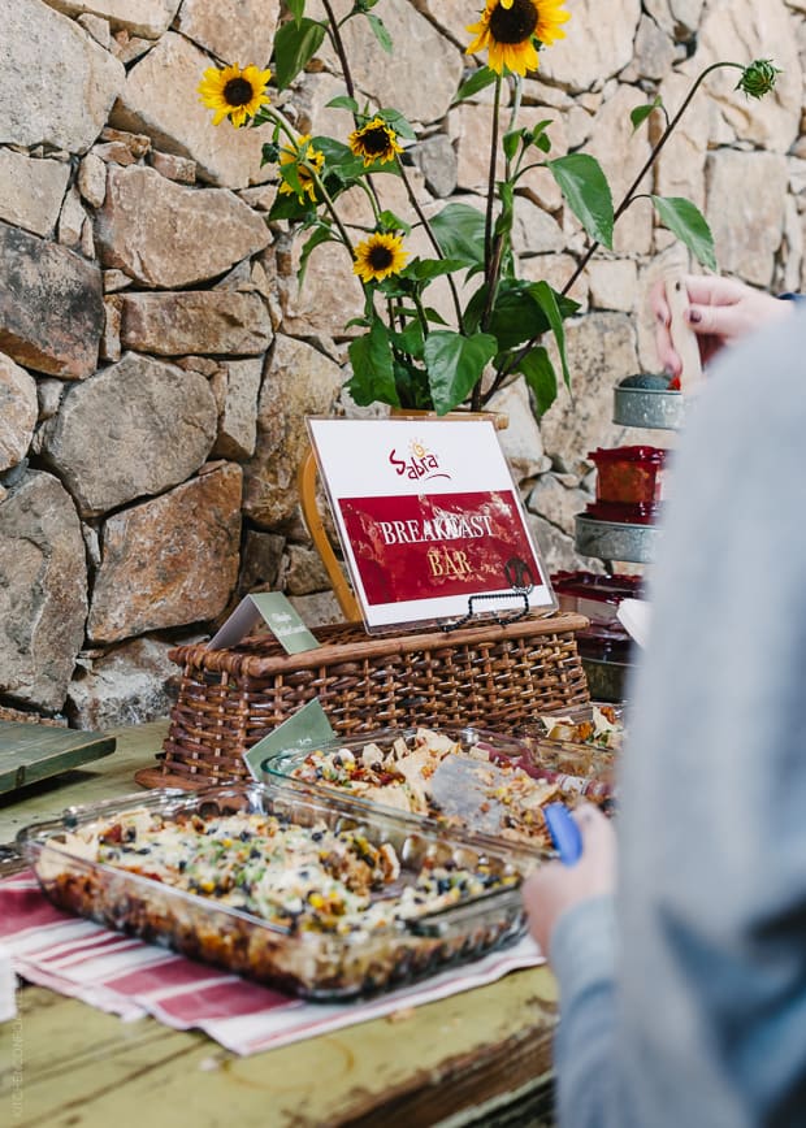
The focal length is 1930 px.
**Camera-to-glass baking dish at pixel column 271, row 940 range? In meters, please.**
1.31

**Give me the range from the camera to the printed sign card at pixel column 428, row 520. In meters, please.**
1.90

